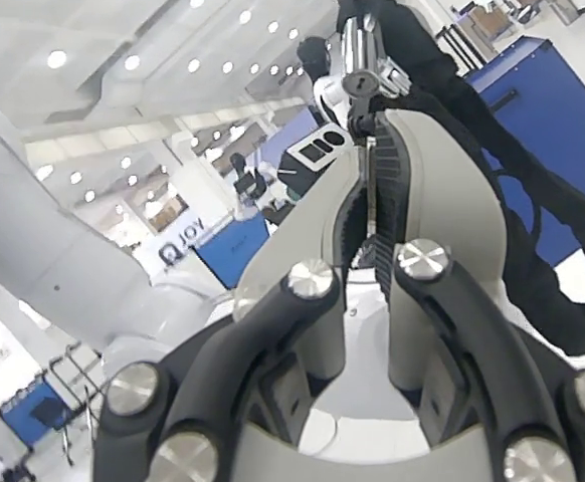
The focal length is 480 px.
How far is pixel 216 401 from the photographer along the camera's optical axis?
7.6 cm

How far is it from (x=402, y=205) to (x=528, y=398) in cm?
4.8

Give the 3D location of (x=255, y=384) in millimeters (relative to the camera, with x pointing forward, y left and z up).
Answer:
(82, 5, -22)

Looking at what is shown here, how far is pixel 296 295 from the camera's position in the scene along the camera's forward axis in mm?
90

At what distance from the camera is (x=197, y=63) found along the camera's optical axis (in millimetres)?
5871

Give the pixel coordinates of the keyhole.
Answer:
[359,77]

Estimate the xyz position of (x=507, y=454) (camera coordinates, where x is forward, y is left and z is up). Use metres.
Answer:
(0.064, -0.028, -0.027)

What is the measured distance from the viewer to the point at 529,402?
0.225 ft

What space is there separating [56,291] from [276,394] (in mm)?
448

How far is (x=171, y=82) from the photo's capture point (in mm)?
5955

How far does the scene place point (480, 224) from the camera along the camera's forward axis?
0.331 ft

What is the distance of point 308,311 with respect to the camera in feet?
0.289

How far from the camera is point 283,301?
8.9cm
